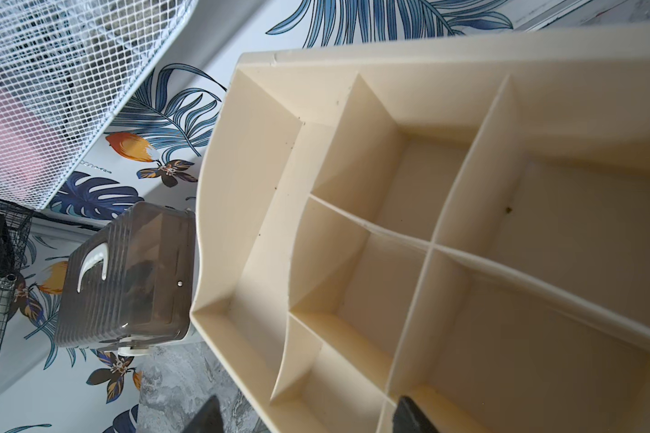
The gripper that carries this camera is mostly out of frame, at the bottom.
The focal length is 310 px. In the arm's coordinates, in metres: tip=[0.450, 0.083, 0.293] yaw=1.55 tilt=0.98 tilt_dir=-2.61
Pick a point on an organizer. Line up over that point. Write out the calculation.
Organizer: at (503, 55)
Where the gripper would land: (387, 399)
Gap right in the image ~ 0.066 m
Gap up in the image ~ 0.087 m
Image right, in the arm's axes = (cos(yaw), sin(yaw)) = (cos(1.55), sin(1.55)) = (0.021, 1.000)
Image up, in the arm's axes = (-sin(yaw), cos(yaw)) = (-1.000, 0.021)
Move = gap right * image right + gap up * image up = 0.066 * (0.021, 1.000) + 0.087 * (-1.000, 0.021) = (-0.086, 0.068) m
Goal = tip + move = (0.450, 0.083) + (-0.086, 0.068) = (0.364, 0.151) m
Length of the move = sqrt((-0.086)**2 + 0.068**2) = 0.110 m
Lined up to begin with (within 0.02 m)? 0.110 >= 0.02, so no
